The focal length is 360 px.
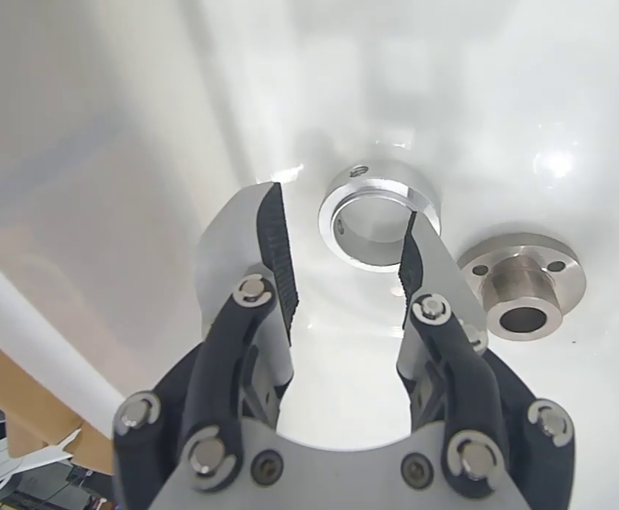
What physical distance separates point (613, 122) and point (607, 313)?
101mm

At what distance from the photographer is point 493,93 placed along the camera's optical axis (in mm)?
106

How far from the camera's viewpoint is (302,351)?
0.788 ft

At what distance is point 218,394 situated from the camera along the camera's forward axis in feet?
0.239

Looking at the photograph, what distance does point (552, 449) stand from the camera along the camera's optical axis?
2.56 inches

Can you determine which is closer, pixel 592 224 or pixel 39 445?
pixel 592 224

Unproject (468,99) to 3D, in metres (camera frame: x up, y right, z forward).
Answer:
(0.052, 0.053, 0.109)

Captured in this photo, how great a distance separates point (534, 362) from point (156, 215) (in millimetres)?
214

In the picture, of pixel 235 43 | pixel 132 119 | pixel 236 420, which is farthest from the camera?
pixel 132 119

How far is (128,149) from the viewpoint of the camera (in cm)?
14.5

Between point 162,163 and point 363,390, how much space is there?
199mm

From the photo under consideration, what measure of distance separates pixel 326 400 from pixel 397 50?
0.249 meters

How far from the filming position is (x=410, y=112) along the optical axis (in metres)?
0.117

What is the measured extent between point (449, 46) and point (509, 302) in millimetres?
99

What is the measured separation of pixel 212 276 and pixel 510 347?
170mm

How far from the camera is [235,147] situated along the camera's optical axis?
0.475 feet

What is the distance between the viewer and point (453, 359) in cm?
7.6

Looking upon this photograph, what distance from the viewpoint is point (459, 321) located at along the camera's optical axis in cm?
8.8

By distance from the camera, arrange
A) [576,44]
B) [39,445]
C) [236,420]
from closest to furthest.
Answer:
1. [236,420]
2. [576,44]
3. [39,445]

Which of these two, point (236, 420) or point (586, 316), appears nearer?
point (236, 420)

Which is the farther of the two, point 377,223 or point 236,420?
point 377,223

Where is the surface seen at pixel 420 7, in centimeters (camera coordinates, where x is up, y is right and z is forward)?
(7.4, 3.3, 9.5)

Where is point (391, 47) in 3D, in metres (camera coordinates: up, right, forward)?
(0.066, 0.026, 0.105)
